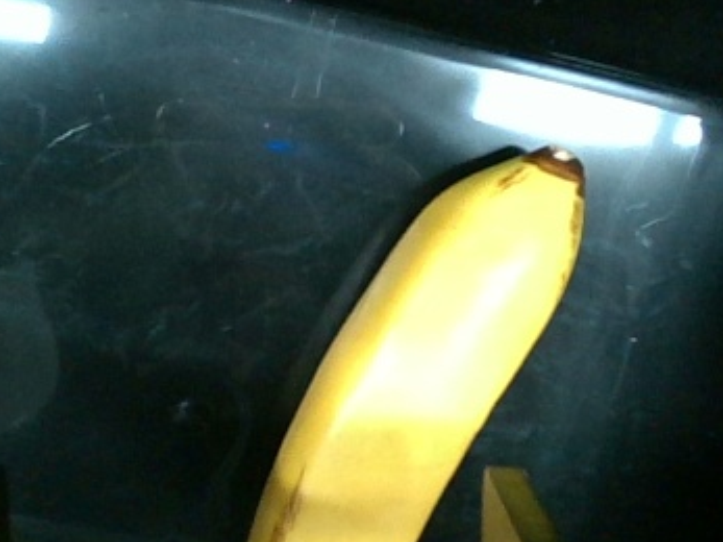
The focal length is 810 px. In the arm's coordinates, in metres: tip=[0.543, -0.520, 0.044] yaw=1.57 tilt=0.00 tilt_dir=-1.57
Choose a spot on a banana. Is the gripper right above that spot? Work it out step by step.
Banana: at (415, 407)
Where the gripper would land: (257, 431)
Error right in the image ≈ 0.035 m
Error up in the image ≈ 0.019 m
Image right, in the arm's axes = (cos(yaw), sin(yaw)) = (cos(1.57), sin(1.57)) = (0.001, 1.000)
Image up, in the arm's axes = (-sin(yaw), cos(yaw)) = (-1.000, 0.001)
Move = error right · image right + error up · image up = 0.035 · (0.001, 1.000) + 0.019 · (-1.000, 0.001) = (-0.019, 0.035) m
Target = tip + move = (0.543, -0.520) + (-0.019, 0.035) = (0.524, -0.485) m
Length of the move = √((-0.019)² + 0.035²) = 0.040 m
Lined up (within 0.02 m)? 0.040 ≥ 0.02, so no
